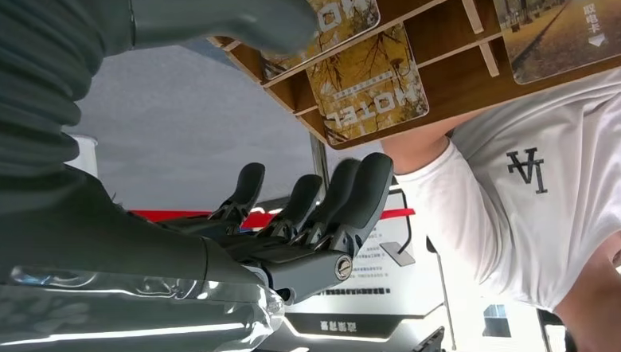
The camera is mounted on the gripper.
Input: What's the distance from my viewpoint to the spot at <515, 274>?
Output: 46.3 cm
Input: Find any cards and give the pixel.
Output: <370, 87>
